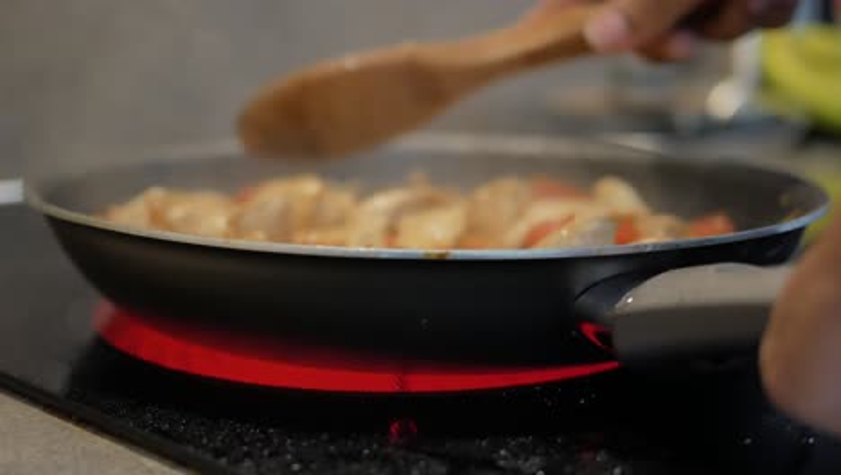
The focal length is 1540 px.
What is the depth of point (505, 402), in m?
0.530
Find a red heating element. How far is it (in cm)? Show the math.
Position in the image: (304, 362)
Endpoints: (99, 333), (617, 366)
Size in pixels = sqrt((617 - 99)**2 + (366 - 333)**2) = 519 px
Physical size ~ 18.4 cm
Distance from the camera = focal length * physical size / size in pixels = 1540 * 18.4 / 519 = 54.6 cm
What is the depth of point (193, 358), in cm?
56.3
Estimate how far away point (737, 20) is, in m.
0.688
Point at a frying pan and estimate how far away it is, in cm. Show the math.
Position in the image: (453, 281)
Endpoints: (65, 249), (782, 265)
Size in pixels = sqrt((782 - 65)**2 + (265 - 249)**2) = 717 px
Physical size ~ 23.8 cm
Distance from the camera = focal length * physical size / size in pixels = 1540 * 23.8 / 717 = 51.1 cm
